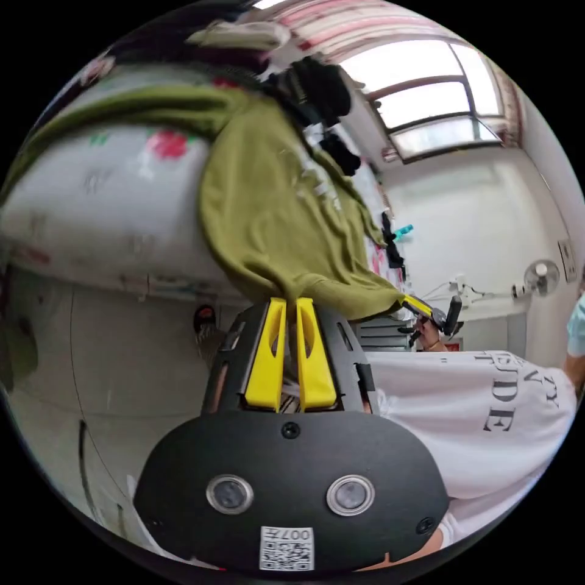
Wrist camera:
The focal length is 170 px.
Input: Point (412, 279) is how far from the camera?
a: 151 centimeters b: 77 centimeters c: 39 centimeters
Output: a
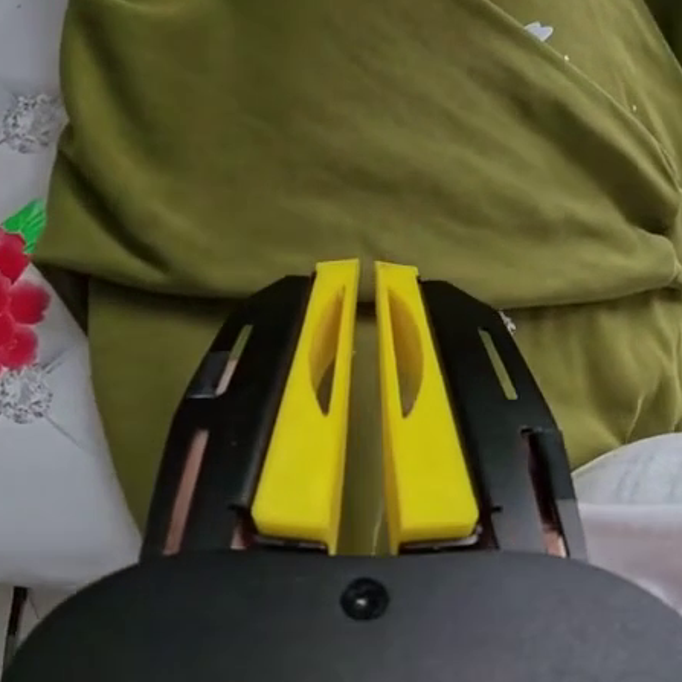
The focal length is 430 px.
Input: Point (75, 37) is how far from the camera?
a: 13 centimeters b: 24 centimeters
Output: a
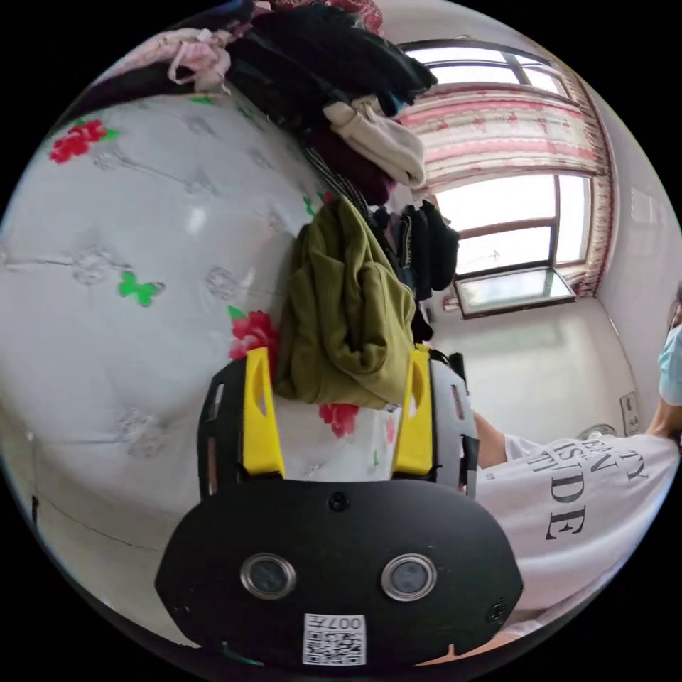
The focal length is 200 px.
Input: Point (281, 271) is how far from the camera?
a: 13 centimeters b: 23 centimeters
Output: b
